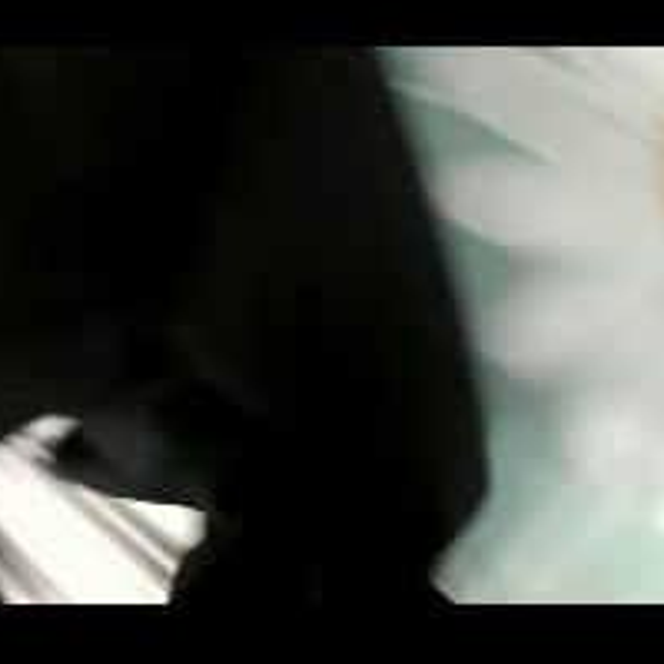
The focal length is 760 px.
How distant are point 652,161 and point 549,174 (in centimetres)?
1.8

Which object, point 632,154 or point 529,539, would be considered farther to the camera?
point 529,539

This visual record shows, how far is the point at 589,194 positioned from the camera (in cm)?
13.3

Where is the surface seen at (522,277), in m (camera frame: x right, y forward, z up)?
(0.037, 0.149, 0.010)

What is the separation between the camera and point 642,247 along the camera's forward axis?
0.130m

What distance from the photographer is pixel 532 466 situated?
0.546 feet

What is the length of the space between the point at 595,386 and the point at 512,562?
0.058 metres

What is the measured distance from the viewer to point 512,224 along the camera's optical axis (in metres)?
0.145

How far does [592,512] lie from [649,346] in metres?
0.042

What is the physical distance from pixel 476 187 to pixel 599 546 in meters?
0.080

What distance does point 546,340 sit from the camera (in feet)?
0.495

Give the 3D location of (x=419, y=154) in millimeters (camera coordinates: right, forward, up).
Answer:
(17, 153, 35)

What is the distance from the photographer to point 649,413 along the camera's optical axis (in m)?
0.142

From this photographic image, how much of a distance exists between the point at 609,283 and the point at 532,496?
0.056 meters

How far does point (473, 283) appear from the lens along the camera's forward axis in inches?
6.19

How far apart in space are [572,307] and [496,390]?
29 mm

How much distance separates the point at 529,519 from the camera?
17.3cm

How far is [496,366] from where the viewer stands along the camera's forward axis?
0.162 meters

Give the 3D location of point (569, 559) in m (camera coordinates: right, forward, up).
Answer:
(0.053, 0.170, -0.051)
